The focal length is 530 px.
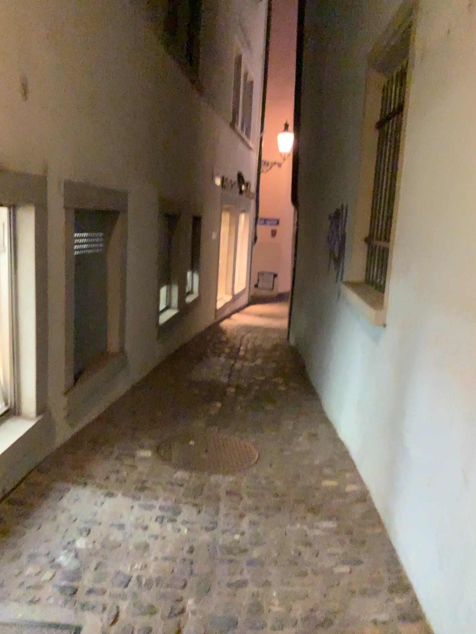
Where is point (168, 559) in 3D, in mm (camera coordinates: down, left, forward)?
(1081, 296, 2291)

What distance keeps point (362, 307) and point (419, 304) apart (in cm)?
108

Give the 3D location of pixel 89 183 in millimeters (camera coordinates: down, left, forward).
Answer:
(-839, 977, 3502)

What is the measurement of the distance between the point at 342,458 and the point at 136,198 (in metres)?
2.71

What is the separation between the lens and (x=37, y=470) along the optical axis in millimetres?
3008

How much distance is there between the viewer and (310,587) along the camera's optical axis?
7.02ft

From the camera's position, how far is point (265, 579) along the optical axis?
7.17ft

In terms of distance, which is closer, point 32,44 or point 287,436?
point 32,44

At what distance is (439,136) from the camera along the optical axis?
210 cm

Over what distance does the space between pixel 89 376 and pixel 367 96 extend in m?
2.80

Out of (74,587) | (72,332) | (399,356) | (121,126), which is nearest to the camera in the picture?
(74,587)

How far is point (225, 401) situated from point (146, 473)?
174 centimetres

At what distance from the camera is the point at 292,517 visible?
8.93 feet

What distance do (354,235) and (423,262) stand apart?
1792mm

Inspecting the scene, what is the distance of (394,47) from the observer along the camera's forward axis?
2900 millimetres

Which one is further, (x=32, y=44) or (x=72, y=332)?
(x=72, y=332)

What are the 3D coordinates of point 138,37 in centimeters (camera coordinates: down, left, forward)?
(-227, 81, 439)

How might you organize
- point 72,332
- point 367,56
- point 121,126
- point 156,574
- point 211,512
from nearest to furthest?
point 156,574, point 211,512, point 72,332, point 367,56, point 121,126

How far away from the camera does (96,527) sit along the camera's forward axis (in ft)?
8.20

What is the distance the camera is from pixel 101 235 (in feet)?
13.2

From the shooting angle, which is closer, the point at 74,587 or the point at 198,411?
the point at 74,587

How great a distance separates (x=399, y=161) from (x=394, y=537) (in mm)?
1802

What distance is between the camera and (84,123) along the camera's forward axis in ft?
11.0
